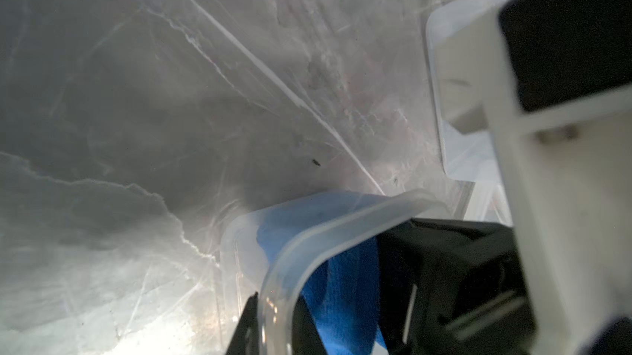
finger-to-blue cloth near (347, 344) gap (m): 0.05
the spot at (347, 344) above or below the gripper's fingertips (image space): below
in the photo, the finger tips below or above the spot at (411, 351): above
